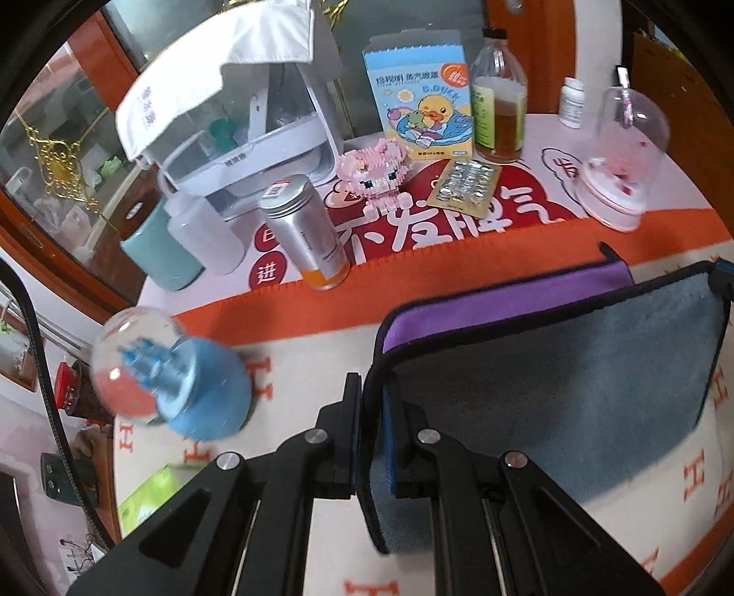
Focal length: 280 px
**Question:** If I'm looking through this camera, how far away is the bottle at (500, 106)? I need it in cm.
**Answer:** 24.6 cm

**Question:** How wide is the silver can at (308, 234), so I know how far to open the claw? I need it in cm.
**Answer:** 4.8 cm

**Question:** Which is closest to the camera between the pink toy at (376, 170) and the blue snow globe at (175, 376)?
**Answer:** the blue snow globe

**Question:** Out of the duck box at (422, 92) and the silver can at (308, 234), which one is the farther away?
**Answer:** the duck box

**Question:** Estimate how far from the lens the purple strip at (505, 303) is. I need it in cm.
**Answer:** 22.8 cm

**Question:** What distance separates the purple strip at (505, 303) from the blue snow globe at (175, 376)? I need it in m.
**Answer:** 0.285 m

